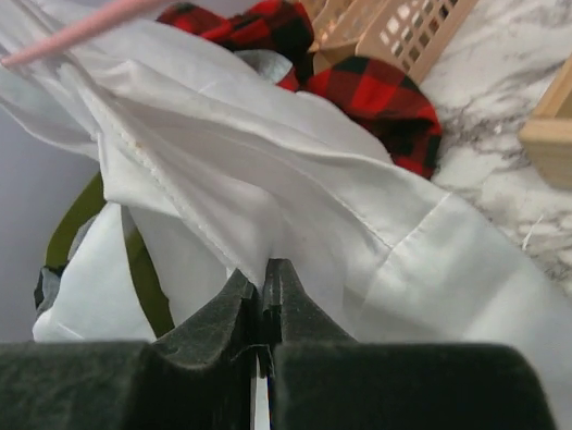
Q: Depth estimate for point (0, 151), please. [meters]
A: 0.606
Q: What's the distance to the red-and-black plaid shirt from the camera position (meters)? If it isn't there, say "not visible".
A: 0.414
